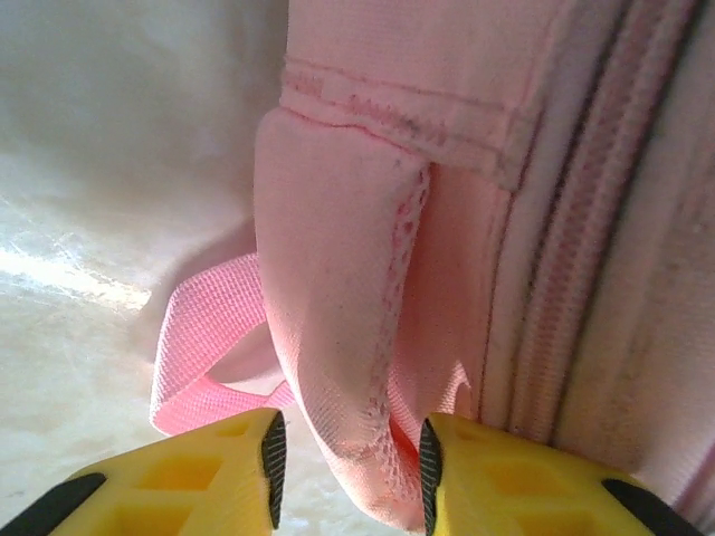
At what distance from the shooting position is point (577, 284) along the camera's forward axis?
0.235 feet

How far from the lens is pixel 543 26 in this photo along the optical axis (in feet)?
0.20

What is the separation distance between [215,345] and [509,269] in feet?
0.31

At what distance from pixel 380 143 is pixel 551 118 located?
0.03 metres

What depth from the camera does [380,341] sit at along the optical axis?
0.09 metres

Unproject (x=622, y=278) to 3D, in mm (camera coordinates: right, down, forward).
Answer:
(43, 1, 69)

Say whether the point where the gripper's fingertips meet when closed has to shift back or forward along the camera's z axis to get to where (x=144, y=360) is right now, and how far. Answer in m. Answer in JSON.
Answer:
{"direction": "forward", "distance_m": 0.041}

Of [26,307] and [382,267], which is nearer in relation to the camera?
[382,267]

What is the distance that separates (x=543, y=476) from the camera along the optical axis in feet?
0.22

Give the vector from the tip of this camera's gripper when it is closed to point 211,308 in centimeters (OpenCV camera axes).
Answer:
(-4.2, -2.3, 3.6)

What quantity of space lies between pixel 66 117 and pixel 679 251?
0.385 feet

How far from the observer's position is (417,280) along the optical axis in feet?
0.31

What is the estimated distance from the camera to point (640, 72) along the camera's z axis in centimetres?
6.1

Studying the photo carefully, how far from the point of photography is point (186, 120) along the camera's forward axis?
0.10 m

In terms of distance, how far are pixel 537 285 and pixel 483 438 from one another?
28mm

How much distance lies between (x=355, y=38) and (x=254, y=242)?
0.220 feet

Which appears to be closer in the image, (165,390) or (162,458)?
(162,458)

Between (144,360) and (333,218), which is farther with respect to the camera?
(144,360)

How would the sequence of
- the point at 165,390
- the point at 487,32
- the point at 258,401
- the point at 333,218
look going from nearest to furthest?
the point at 487,32
the point at 333,218
the point at 165,390
the point at 258,401

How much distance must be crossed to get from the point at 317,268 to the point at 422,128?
0.04m

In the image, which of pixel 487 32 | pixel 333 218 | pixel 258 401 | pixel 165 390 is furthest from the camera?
pixel 258 401

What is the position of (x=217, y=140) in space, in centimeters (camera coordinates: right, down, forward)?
(-3.4, -3.3, 11.1)

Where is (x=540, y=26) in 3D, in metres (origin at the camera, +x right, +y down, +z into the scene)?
(0.027, -0.035, 0.063)

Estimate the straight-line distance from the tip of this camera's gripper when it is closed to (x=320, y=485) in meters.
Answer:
0.15

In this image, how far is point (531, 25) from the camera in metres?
0.06

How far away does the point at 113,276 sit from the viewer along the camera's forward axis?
0.382 feet

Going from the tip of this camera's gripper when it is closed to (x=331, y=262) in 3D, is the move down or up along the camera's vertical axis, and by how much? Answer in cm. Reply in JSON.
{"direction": "up", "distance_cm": 3.6}
